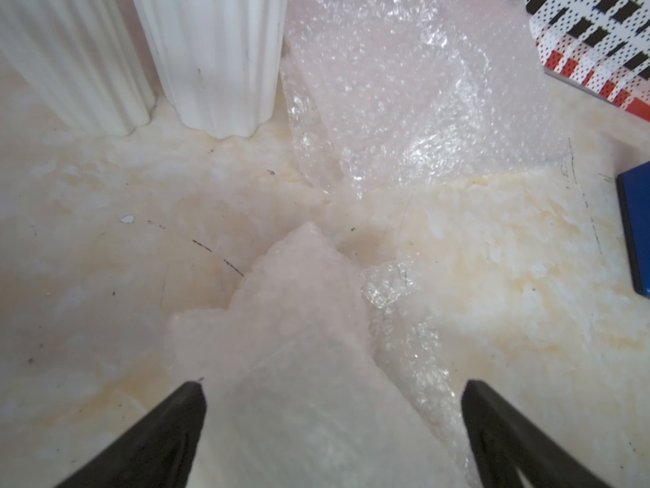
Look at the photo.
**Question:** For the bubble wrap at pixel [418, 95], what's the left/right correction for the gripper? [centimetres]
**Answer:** 6.3 cm to the right.

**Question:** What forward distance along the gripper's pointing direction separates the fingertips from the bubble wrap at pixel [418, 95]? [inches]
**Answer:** 6.2 in.

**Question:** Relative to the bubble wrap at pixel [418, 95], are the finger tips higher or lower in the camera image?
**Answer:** Lower.

